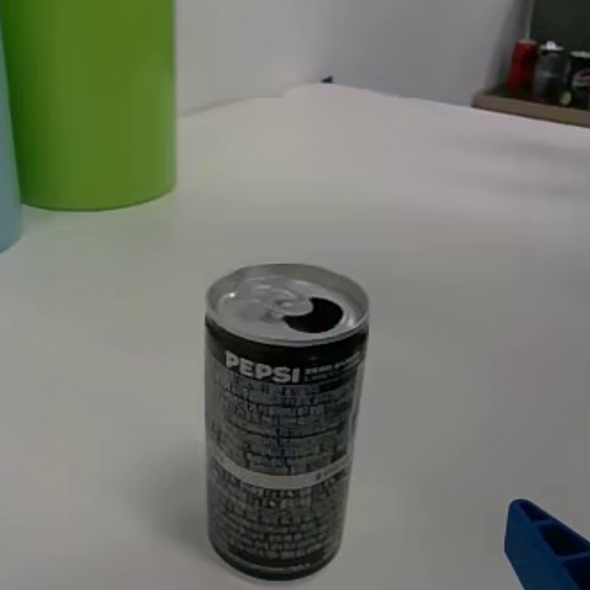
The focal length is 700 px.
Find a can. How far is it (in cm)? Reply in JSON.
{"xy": [282, 368], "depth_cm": 20.6}
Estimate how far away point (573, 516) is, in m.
0.28
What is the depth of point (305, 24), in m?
0.96
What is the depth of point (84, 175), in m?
0.55
